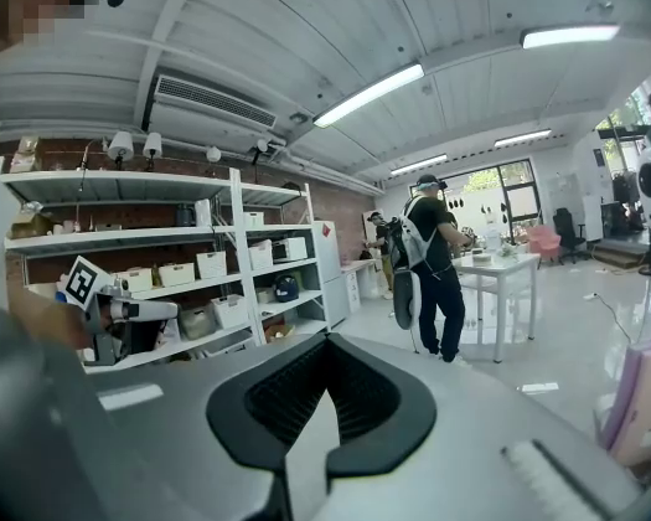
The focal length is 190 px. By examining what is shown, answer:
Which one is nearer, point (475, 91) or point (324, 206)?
point (475, 91)

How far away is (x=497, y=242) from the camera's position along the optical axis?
3.604 m

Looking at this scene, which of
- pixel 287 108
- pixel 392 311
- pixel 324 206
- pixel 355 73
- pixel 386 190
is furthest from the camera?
pixel 386 190

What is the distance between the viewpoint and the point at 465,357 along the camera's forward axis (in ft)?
4.503

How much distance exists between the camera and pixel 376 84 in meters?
1.231

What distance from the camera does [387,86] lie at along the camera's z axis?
49.03 inches

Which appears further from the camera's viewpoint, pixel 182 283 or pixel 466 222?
pixel 466 222

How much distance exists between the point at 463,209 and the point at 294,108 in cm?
472.4

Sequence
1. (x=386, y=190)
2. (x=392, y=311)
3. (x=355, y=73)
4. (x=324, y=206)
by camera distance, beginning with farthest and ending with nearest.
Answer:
(x=386, y=190) → (x=324, y=206) → (x=392, y=311) → (x=355, y=73)

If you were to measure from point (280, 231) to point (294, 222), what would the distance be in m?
0.808

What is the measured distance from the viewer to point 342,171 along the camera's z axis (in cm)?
418.8

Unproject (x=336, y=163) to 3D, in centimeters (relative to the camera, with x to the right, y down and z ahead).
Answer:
(24.2, -214.0, 380.2)

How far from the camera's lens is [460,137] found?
98.07 inches

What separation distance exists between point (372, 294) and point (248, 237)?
266.4 cm

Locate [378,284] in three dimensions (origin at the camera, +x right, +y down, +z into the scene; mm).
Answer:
(1159, 538, 4016)

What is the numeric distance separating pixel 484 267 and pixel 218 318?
218.1cm

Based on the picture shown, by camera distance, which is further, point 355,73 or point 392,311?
point 392,311

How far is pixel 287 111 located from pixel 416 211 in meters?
2.025

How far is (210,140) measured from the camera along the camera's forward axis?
69.95 inches

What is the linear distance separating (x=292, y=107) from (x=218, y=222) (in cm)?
166.1

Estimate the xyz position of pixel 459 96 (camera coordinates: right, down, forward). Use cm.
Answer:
(185.3, -221.3, 166.7)

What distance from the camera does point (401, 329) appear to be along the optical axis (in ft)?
7.227

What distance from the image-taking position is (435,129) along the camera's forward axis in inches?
101.88
